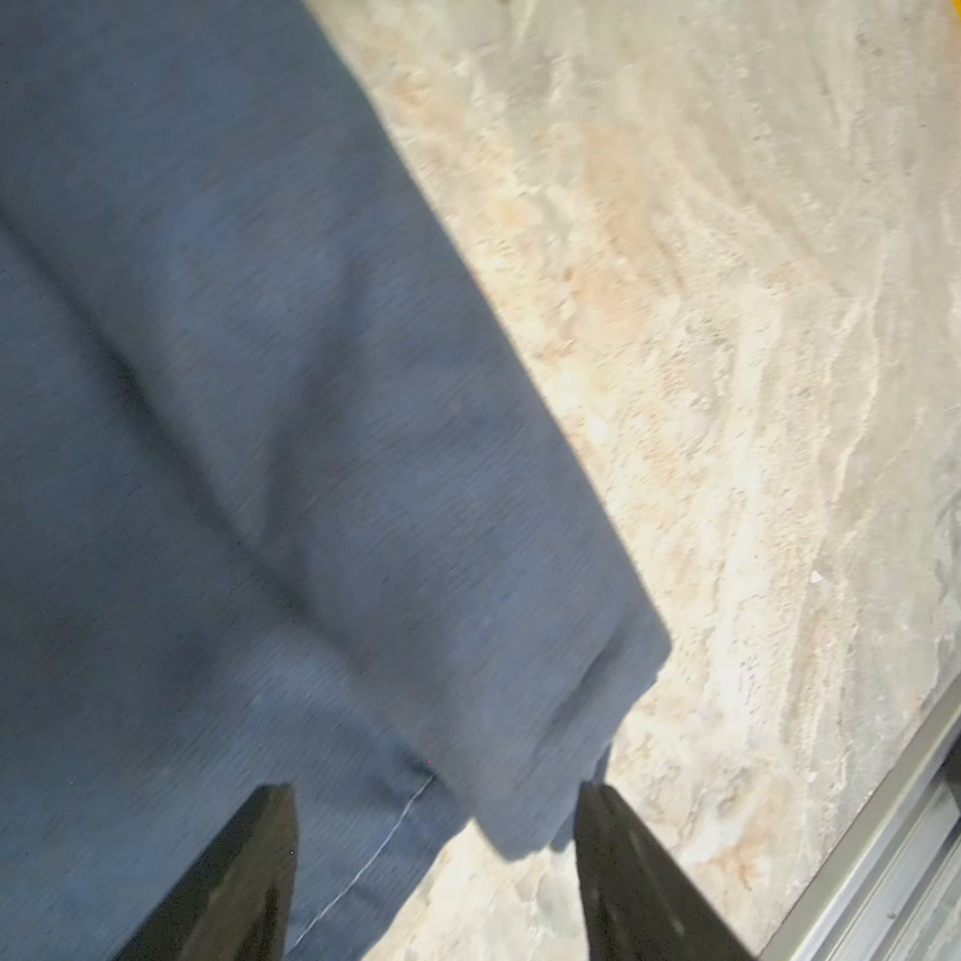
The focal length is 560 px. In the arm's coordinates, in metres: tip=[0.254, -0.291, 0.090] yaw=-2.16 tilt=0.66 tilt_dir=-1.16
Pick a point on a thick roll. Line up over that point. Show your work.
Thick roll: at (313, 397)
Where the gripper would land: (349, 679)
Error right in the picture ≈ -0.017 m
Error up in the picture ≈ 0.070 m
Picture right, in the arm's axes = (cos(yaw), sin(yaw)) = (cos(-2.16), sin(-2.16)) = (-0.556, -0.831)
Picture up, in the arm's axes = (-sin(yaw), cos(yaw)) = (0.831, -0.556)
Move = error right × picture right + error up × picture up = -0.017 × (-0.556, -0.831) + 0.070 × (0.831, -0.556) = (0.068, -0.025) m
Target = tip + move = (0.254, -0.291) + (0.068, -0.025) = (0.322, -0.316) m
Distance to move = √(0.068² + (-0.025)²) = 0.072 m
Lined up to begin with (within 0.02 m)? 0.072 ≥ 0.02, so no
